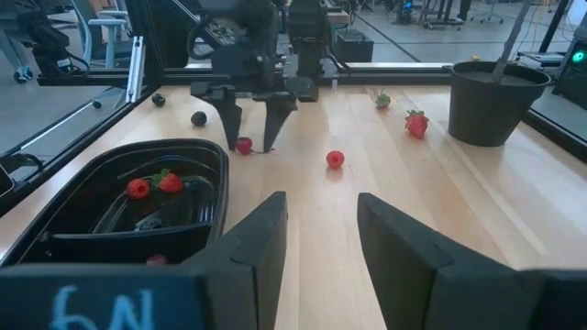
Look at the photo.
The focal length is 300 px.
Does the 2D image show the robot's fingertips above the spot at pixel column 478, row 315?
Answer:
Yes
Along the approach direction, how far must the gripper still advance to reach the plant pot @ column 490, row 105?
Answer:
Approx. 30.7 centimetres
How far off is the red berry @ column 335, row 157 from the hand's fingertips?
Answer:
Approx. 28.3 centimetres
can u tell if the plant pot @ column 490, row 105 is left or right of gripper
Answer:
Right
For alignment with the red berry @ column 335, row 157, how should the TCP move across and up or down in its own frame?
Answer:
Right: 4.2 centimetres, down: 7.1 centimetres
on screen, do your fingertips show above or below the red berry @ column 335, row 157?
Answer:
Below
